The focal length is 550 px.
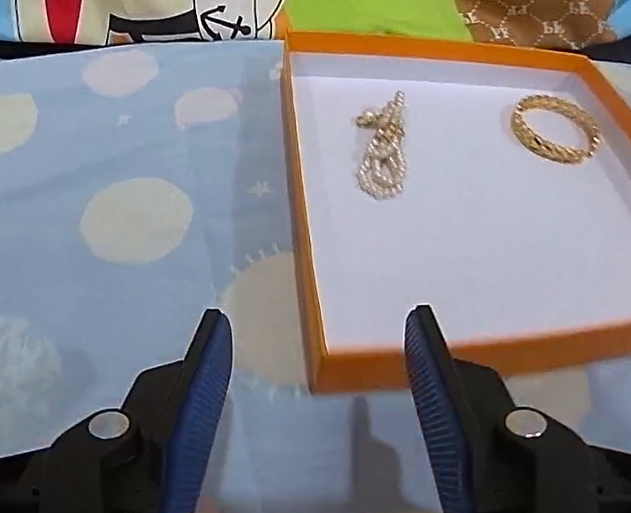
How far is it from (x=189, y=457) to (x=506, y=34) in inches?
17.36

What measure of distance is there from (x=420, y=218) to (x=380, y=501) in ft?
0.44

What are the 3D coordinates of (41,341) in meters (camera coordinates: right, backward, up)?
(-0.104, -0.190, -0.036)

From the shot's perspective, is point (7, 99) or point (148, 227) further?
point (7, 99)

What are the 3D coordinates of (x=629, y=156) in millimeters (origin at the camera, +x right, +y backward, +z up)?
(191, -288, 55)

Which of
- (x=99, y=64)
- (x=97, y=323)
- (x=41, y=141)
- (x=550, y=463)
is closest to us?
(x=550, y=463)

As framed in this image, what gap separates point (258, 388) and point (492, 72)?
253 mm

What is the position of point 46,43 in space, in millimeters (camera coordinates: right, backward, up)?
(-202, -348, 152)

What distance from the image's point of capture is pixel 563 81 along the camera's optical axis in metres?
0.33

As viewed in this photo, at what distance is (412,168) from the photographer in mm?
274

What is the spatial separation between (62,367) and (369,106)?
0.21 m

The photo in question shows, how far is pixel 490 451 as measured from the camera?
78 mm

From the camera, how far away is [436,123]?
30.0 cm

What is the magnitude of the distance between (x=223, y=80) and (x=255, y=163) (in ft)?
0.24

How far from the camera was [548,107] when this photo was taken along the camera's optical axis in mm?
321

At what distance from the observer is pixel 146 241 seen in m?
0.23

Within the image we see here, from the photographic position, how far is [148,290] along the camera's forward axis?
0.21 metres

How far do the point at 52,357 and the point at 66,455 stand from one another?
13.0 centimetres

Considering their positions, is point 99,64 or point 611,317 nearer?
point 611,317

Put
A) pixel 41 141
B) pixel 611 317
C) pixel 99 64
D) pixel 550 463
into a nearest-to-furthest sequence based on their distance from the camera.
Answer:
pixel 550 463
pixel 611 317
pixel 41 141
pixel 99 64

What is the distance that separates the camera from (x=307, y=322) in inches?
7.82

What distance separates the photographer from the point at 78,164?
9.85 inches
